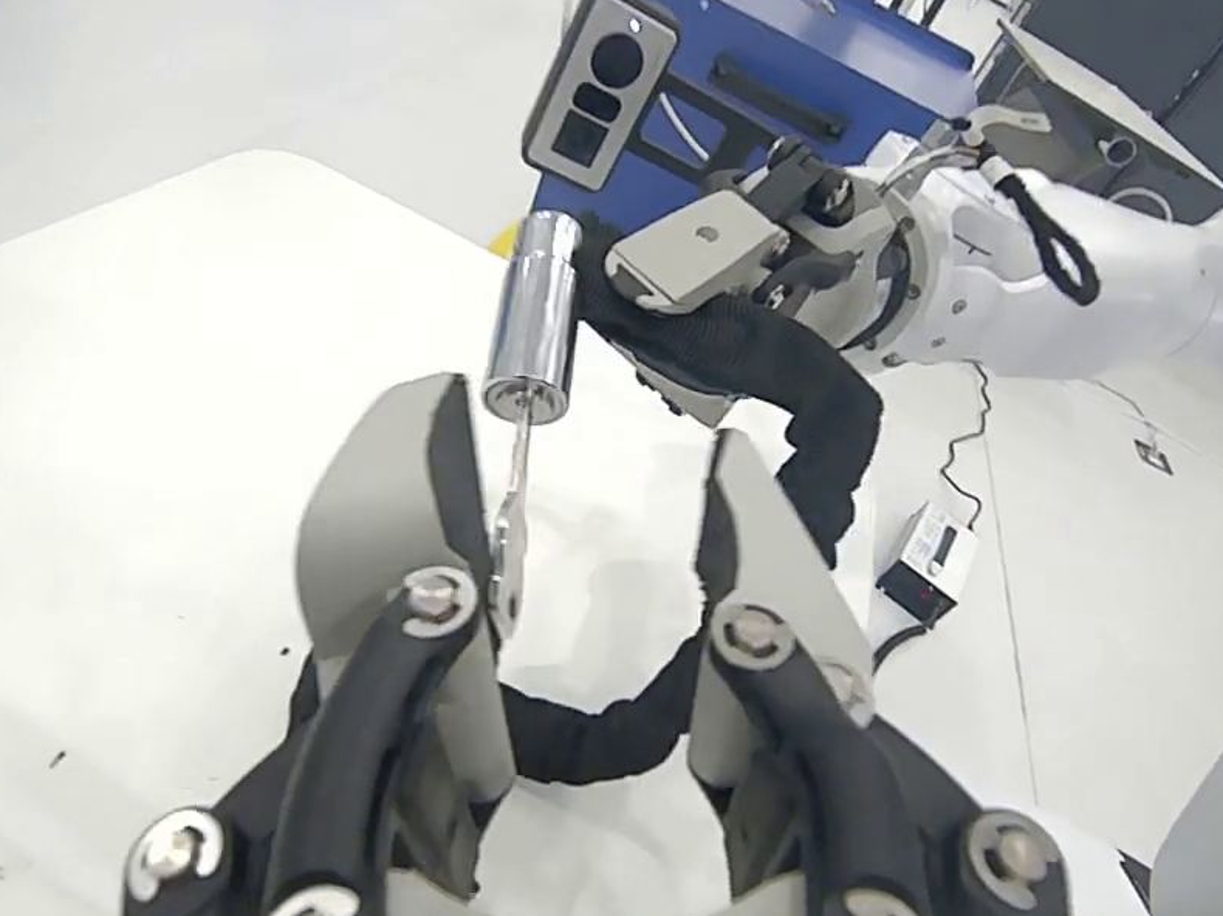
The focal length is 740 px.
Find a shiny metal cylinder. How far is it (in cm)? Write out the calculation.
Position in the image: (528, 381)
Edge pixels: (499, 313), (575, 320)
Apparent size = √((575 − 499)² + (320 − 313)²) = 76 px
True size ≈ 1.6 cm
Depth = focal length × true size ÷ apparent size = 740 × 1.6 ÷ 76 = 15.6 cm
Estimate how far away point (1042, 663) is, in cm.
149.1
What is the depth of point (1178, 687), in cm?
157.3
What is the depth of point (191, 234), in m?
0.515
